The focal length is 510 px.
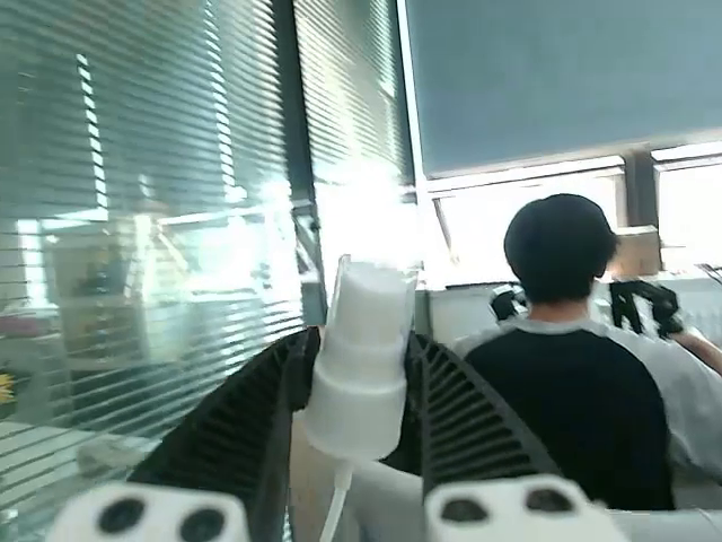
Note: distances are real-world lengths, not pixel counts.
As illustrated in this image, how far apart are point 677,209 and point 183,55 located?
2225 millimetres

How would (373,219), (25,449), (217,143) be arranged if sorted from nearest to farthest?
1. (25,449)
2. (217,143)
3. (373,219)

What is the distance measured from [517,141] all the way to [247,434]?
7.999 feet

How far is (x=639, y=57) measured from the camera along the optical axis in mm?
2117

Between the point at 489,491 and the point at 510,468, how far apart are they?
1.2cm

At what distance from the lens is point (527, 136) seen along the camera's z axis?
2323 mm

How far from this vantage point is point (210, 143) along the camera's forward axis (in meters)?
1.148

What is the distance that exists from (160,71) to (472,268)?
6.278 feet

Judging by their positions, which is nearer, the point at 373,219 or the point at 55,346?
the point at 55,346

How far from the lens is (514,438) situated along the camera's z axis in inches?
3.62

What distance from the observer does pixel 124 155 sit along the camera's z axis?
0.935 metres

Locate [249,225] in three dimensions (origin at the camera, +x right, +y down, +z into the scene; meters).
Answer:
(-0.297, -0.114, 1.262)

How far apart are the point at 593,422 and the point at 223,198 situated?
0.893 m

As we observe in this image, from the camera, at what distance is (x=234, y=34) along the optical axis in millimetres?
1248

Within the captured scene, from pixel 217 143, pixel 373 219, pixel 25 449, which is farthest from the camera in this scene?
pixel 373 219

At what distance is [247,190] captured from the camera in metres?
1.260

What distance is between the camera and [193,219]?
1.086 metres

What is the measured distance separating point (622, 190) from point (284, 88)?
1760mm

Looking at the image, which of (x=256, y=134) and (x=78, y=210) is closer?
(x=78, y=210)

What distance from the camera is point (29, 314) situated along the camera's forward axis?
2.481 feet

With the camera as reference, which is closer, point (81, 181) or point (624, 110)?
point (81, 181)

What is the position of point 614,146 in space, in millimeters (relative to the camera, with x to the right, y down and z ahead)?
(1055, -539, 2202)

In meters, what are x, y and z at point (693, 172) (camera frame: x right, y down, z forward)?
(1.471, -0.451, 2.319)
